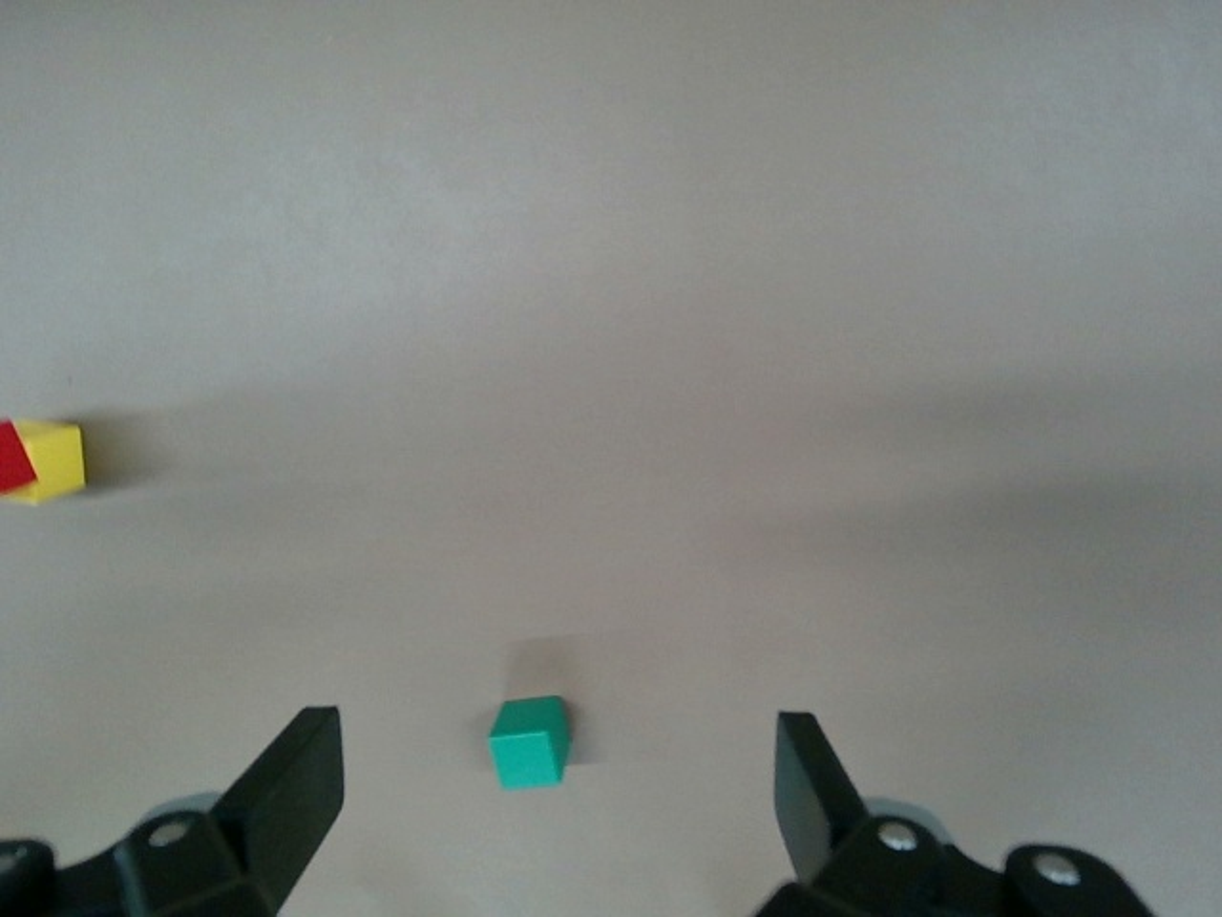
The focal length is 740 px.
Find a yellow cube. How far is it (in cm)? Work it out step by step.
Pixel: (52, 444)
Edges: (41, 501), (49, 423)
Size in pixels = √((49 − 41)² + (501 − 423)²) = 78 px
True size ≈ 6.0 cm
Distance from the camera = focal length × true size / size in pixels = 740 × 6.0 / 78 = 56.9 cm
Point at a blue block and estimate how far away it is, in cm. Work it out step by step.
Pixel: (527, 740)
Edges: (525, 700), (534, 786)
Size in pixels = √((534 − 525)² + (786 − 700)²) = 86 px
True size ≈ 6.4 cm
Distance from the camera = focal length × true size / size in pixels = 740 × 6.4 / 86 = 55.1 cm
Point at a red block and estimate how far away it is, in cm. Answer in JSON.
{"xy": [14, 463], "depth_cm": 52.9}
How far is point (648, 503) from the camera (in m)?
0.554
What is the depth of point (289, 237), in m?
0.530
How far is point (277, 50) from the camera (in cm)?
49.8
